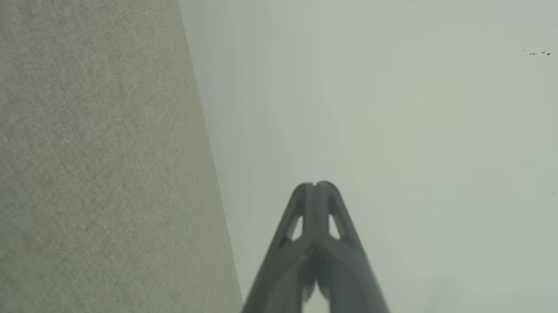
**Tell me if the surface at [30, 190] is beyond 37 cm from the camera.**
No.

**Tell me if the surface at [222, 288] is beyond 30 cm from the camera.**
Yes.

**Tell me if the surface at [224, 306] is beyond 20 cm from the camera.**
Yes.

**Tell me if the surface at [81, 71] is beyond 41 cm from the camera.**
No.

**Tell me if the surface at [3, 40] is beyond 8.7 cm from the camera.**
Yes.

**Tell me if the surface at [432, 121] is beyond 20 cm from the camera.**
Yes.

